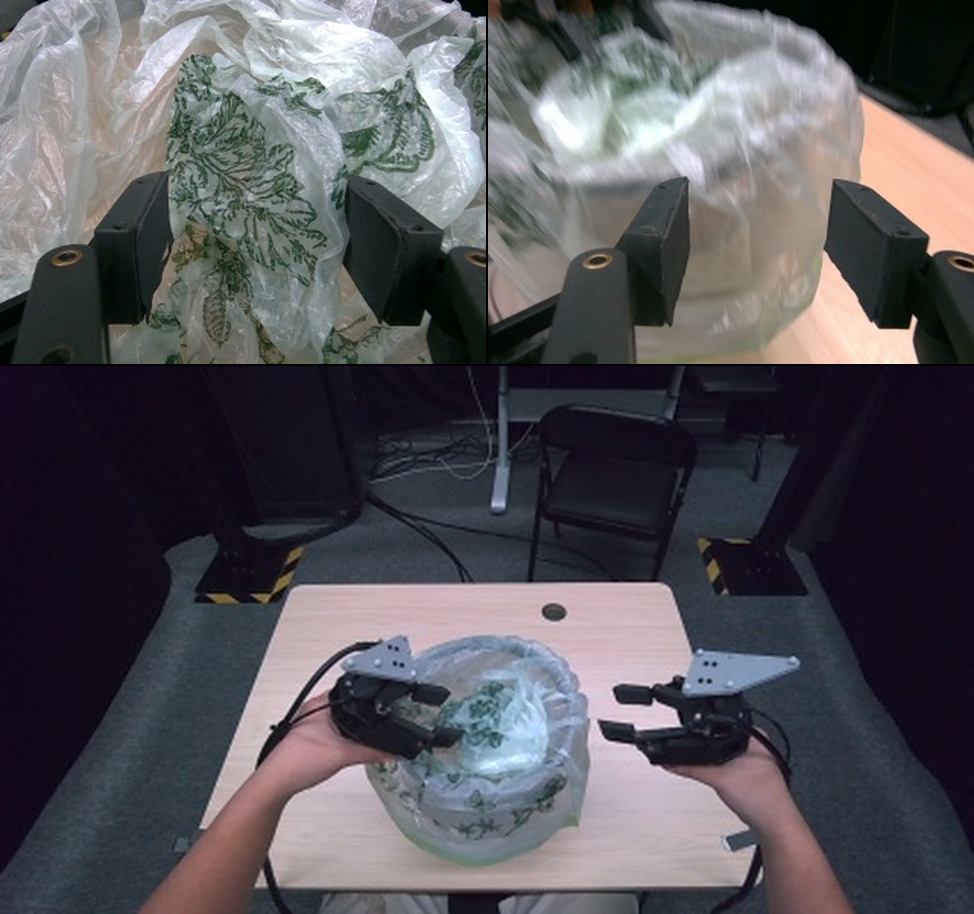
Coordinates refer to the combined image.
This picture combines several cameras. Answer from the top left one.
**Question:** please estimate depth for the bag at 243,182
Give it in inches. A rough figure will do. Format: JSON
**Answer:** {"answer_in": 4}

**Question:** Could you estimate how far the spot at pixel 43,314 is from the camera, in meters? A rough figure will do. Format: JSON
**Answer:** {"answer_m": 0.05}

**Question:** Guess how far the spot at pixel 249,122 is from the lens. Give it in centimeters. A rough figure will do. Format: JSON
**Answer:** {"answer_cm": 10}

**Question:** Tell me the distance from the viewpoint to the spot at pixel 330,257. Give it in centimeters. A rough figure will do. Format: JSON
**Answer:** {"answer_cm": 9}

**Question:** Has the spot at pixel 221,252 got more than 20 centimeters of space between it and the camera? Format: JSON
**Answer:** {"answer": false}

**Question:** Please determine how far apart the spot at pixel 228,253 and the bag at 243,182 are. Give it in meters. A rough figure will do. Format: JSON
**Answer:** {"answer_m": 0.02}

